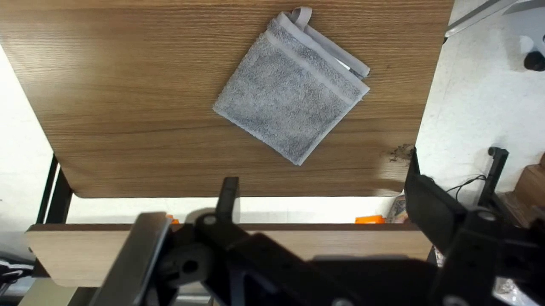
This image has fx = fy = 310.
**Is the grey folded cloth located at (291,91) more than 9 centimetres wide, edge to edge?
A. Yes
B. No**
A

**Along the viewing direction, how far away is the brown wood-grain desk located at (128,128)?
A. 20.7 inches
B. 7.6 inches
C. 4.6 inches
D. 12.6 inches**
A

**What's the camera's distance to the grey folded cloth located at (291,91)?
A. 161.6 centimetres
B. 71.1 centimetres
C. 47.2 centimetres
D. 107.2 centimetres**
C

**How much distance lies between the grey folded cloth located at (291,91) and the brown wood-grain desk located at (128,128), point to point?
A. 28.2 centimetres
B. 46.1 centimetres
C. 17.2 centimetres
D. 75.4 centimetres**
A

